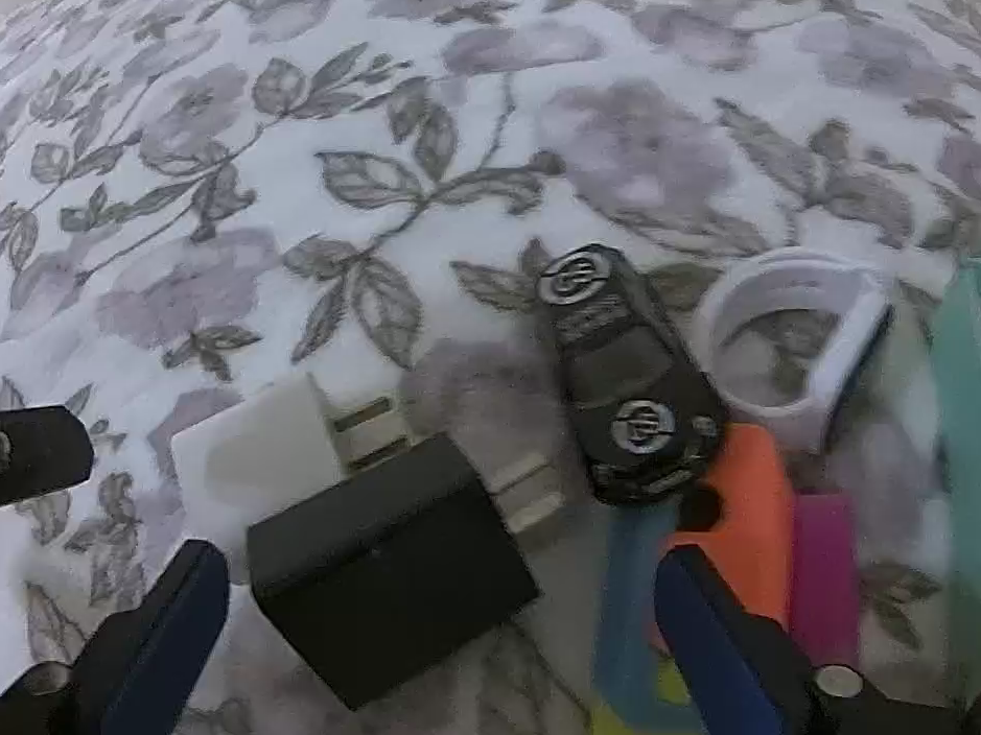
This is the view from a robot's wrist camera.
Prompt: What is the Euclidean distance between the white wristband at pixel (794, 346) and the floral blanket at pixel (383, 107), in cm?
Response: About 17.6 cm apart.

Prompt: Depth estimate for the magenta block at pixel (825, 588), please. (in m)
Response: 0.121 m, roughly.

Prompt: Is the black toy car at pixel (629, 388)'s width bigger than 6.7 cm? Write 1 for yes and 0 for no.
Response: 0

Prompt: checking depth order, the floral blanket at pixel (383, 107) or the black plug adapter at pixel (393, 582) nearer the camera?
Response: That's the black plug adapter.

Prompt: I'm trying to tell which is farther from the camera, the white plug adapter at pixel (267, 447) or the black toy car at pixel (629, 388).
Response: The white plug adapter is farther.

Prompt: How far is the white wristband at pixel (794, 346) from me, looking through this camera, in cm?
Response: The camera is 15.8 cm from the white wristband at pixel (794, 346).

